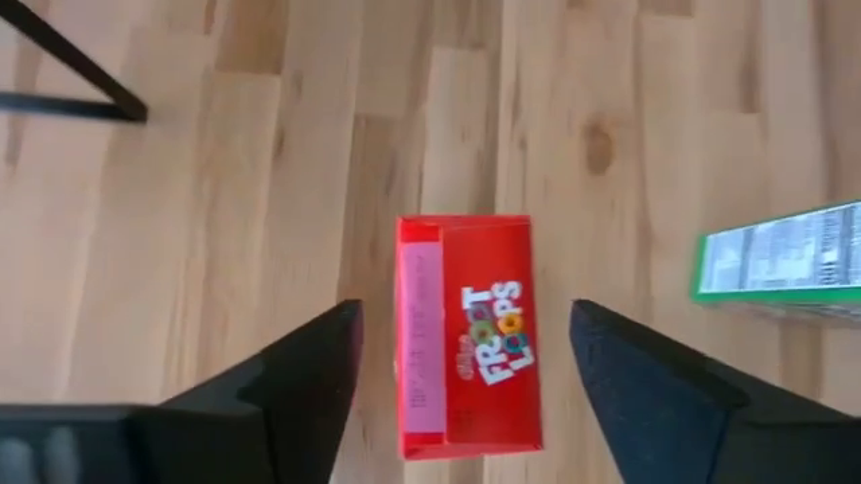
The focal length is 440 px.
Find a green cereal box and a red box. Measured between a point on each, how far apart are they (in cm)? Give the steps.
Green cereal box: at (778, 264), depth ≈ 20.9 cm
Red box: at (467, 334), depth ≈ 12.7 cm
Difference in the image plane ≈ 15.8 cm
Depth difference = 20.9 - 12.7 = 8.2 cm
Distance = sqrt(difference in the image plane^2 + depth difference^2) = sqrt(15.8^2 + 8.2^2) = 17.8 cm
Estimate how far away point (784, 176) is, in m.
0.287
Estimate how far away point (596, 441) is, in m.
0.251
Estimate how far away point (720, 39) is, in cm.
29.6
